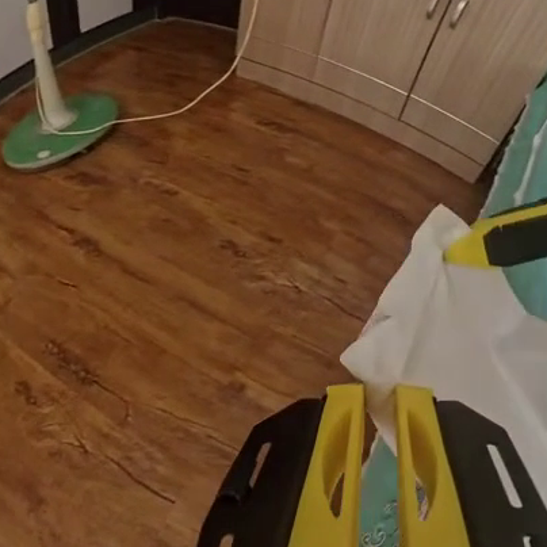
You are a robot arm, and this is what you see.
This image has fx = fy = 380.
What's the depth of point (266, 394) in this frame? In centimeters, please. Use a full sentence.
The camera is separated from point (266, 394) by 92.7 centimeters.
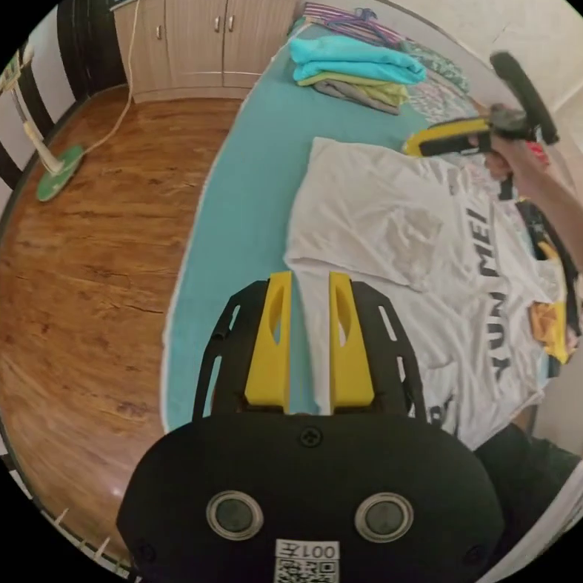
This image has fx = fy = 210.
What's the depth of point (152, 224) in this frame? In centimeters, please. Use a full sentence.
The camera is separated from point (152, 224) by 88.6 centimeters.
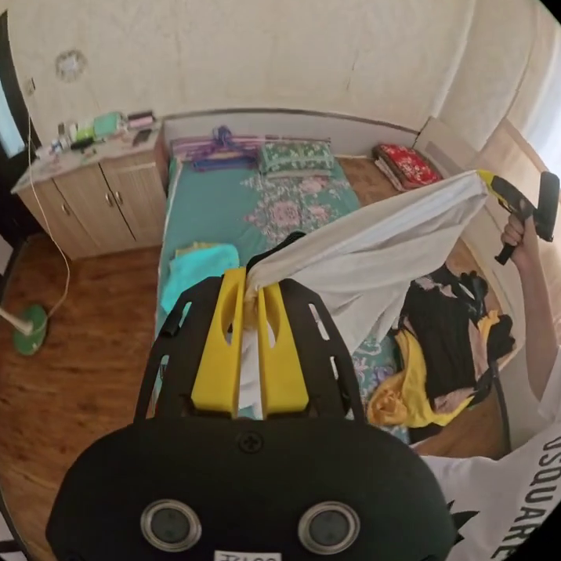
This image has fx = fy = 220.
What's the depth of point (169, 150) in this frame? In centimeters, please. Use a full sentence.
The camera is separated from point (169, 150) by 157.7 centimeters.
